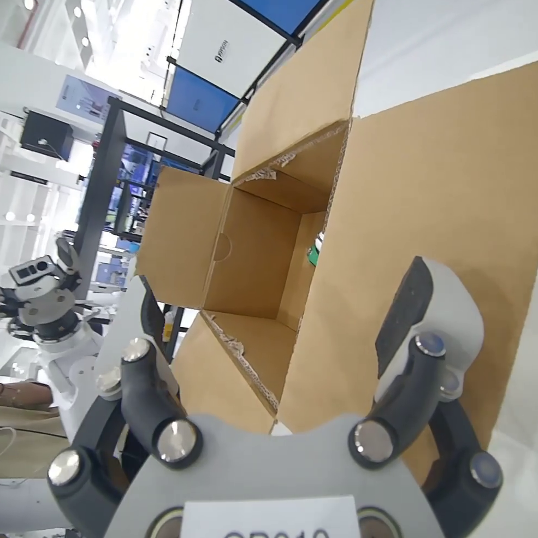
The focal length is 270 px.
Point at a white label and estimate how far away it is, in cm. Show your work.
Location: (307, 516)
Opposite edges: (183, 516), (356, 516)
Apparent size = 356 - 183 = 173 px
True size ≈ 3.2 cm
Depth = focal length * true size / apparent size = 270 * 3.2 / 173 = 5.0 cm
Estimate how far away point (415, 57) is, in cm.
127.5
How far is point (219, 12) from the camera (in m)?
2.405
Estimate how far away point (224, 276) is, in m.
0.467
